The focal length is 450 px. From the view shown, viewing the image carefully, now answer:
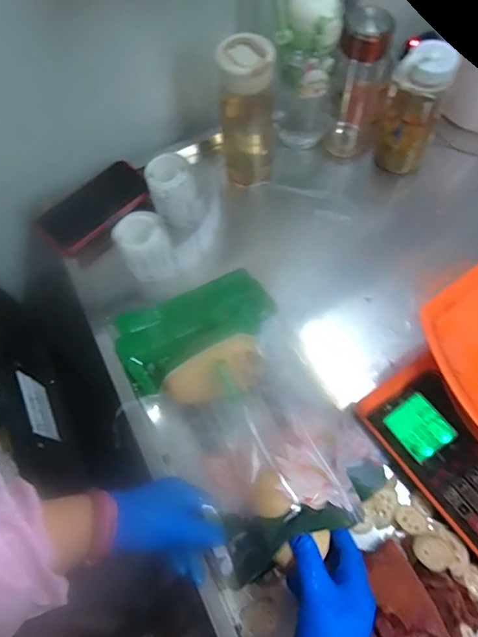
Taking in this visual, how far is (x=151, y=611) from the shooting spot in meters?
1.122

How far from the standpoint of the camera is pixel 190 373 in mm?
523

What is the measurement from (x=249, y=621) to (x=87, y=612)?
0.798m

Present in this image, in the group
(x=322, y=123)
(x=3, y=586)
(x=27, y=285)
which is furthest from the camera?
(x=27, y=285)

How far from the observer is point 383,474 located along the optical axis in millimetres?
513

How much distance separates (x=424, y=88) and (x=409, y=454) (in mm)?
449

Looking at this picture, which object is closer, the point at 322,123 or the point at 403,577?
the point at 403,577

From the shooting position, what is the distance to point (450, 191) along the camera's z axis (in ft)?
3.562

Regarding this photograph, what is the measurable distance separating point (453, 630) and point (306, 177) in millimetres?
646

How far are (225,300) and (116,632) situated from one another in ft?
3.122

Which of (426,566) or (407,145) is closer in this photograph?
(426,566)

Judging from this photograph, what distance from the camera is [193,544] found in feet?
1.513

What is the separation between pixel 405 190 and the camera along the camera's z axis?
747mm

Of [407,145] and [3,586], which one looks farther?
[407,145]

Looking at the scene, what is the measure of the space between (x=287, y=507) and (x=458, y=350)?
235 millimetres

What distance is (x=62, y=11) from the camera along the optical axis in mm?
543

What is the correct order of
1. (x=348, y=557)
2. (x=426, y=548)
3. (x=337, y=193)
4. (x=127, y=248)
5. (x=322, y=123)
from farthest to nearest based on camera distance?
(x=337, y=193), (x=322, y=123), (x=127, y=248), (x=426, y=548), (x=348, y=557)

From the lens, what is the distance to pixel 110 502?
43.2 centimetres

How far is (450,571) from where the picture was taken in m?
0.466

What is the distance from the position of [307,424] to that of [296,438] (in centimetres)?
3.6

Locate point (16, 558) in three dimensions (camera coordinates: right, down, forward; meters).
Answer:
(-0.174, 0.187, 0.357)

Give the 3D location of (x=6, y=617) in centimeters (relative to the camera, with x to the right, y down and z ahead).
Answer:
(-17.9, 22.9, 35.2)

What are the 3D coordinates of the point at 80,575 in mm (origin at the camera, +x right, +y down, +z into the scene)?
(-370, 602, 1070)
